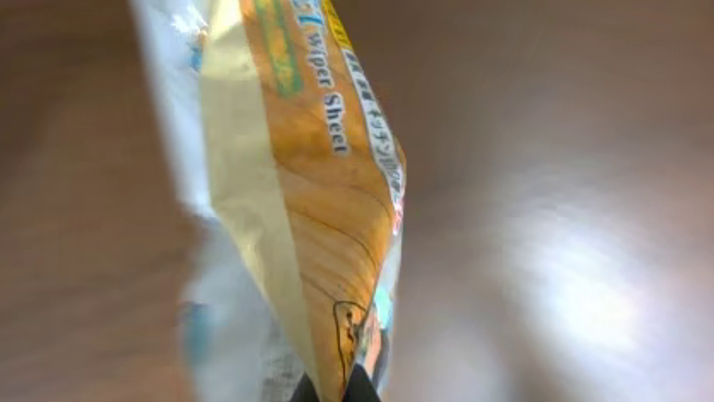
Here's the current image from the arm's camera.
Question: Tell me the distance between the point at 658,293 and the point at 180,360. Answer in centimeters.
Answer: 30.2 cm.

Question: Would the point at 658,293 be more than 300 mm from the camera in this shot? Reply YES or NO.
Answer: YES.

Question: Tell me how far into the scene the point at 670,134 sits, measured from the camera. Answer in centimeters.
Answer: 34.2 cm.

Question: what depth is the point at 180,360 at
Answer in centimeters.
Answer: 29.9 cm.

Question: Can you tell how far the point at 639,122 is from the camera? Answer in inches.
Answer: 13.2 in.

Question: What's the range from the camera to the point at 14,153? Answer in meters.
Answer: 0.257 m.

